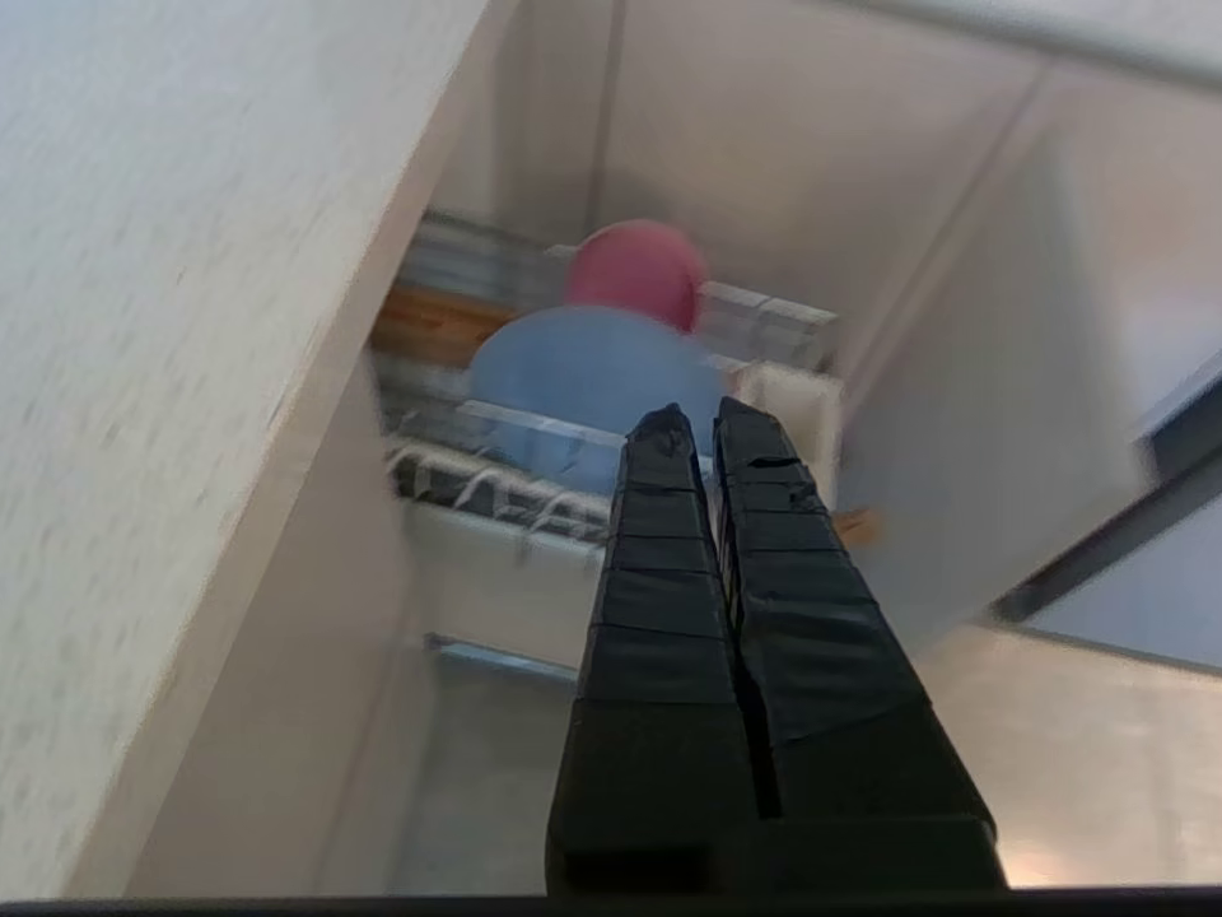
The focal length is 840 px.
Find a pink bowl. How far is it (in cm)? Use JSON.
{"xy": [639, 265], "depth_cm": 66.8}
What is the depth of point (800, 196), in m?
0.744
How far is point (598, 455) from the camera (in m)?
0.652
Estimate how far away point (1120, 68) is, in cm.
59.4
